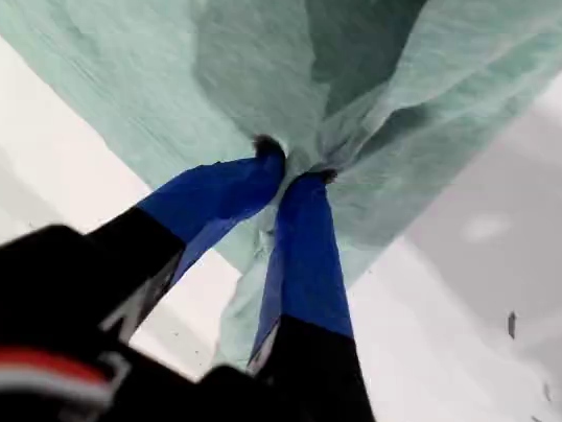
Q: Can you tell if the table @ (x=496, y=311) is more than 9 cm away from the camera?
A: yep
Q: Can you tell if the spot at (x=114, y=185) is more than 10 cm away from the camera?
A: yep
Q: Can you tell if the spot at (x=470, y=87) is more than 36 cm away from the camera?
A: nope
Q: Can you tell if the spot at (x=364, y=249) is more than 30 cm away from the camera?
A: nope
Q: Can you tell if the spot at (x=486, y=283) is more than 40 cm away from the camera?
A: nope
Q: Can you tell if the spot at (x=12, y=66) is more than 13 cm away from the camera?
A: yep
